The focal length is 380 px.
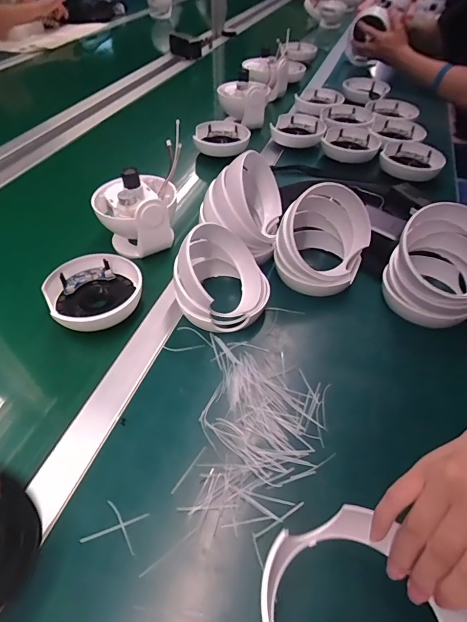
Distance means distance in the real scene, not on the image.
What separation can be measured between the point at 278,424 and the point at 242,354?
9.4 centimetres

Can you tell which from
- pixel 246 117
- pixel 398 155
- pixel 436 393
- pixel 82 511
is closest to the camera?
pixel 82 511

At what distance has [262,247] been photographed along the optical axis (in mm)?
519

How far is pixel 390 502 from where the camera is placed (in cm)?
24.6

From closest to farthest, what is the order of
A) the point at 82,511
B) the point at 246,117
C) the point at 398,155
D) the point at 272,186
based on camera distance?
the point at 82,511 → the point at 272,186 → the point at 398,155 → the point at 246,117

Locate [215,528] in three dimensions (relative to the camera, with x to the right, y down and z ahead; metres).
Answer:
(-0.015, 0.181, 0.318)

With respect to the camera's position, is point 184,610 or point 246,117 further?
point 246,117

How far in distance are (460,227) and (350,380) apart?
247 millimetres

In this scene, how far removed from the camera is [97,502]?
0.326 metres

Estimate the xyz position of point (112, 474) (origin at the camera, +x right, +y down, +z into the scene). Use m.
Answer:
(-0.109, 0.147, 0.343)

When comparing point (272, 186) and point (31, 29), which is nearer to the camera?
point (272, 186)

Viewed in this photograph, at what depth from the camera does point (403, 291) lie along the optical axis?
1.544 ft

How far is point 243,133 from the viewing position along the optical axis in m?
0.812

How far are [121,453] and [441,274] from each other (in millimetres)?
475

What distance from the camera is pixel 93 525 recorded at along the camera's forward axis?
1.032ft

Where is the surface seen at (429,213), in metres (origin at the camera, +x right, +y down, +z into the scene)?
(0.242, -0.121, 0.471)

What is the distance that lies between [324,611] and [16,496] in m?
0.236

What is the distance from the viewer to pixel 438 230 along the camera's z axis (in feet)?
1.630

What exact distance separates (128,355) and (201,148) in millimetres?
469

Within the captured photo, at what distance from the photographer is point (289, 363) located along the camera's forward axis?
433mm

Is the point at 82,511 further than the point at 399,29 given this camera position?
No

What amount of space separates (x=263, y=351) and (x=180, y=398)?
4.39 inches

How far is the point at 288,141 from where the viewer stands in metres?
0.801
